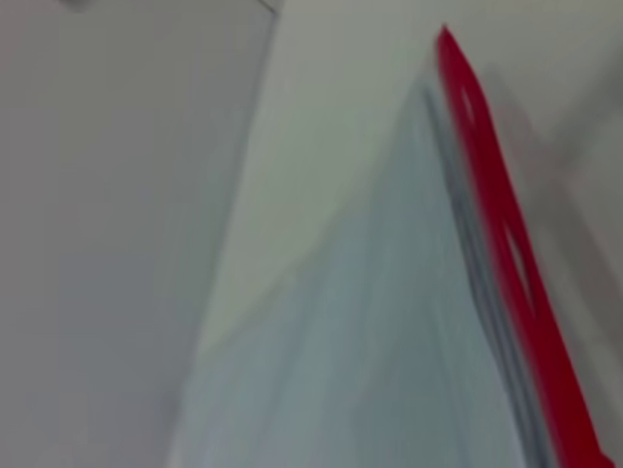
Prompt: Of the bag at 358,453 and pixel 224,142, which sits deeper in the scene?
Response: Pixel 224,142 sits farther back.

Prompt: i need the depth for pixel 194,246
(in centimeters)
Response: The camera is 49.0 cm from pixel 194,246.

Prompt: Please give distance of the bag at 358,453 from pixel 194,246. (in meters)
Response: Around 0.207 m.

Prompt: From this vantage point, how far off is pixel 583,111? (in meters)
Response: Maybe 0.301 m.

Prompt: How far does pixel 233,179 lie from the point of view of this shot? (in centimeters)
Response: Roughly 52.7 cm from the viewpoint.

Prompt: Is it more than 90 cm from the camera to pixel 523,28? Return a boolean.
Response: false

